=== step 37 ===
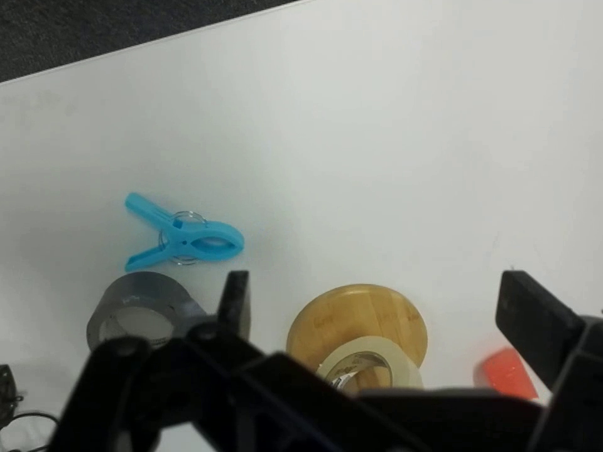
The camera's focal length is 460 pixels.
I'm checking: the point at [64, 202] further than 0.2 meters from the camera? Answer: yes
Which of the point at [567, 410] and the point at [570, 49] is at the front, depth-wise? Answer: the point at [567, 410]
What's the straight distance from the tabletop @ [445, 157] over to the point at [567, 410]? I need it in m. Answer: 0.417 meters
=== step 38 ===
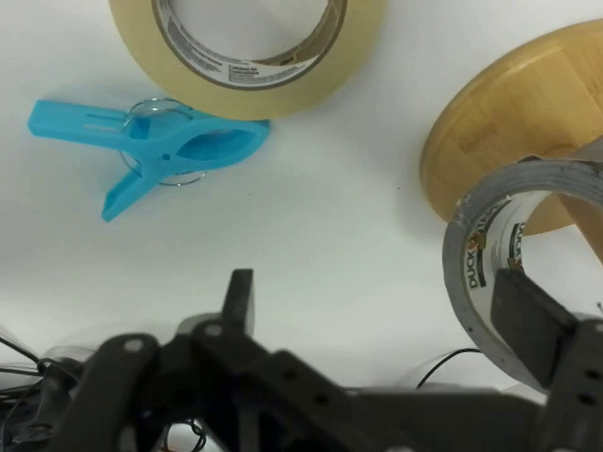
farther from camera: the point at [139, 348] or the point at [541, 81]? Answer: the point at [541, 81]
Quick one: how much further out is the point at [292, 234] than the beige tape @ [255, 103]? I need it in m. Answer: 0.120 meters
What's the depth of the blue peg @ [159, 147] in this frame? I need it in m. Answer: 0.250 meters
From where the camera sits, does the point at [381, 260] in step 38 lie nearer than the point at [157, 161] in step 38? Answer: no
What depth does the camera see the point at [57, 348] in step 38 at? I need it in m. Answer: 0.453 meters
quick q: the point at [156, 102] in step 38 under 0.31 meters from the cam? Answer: yes
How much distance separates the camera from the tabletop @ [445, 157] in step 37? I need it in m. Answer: 0.475 meters
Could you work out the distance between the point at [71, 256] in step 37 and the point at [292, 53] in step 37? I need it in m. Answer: 0.307 meters
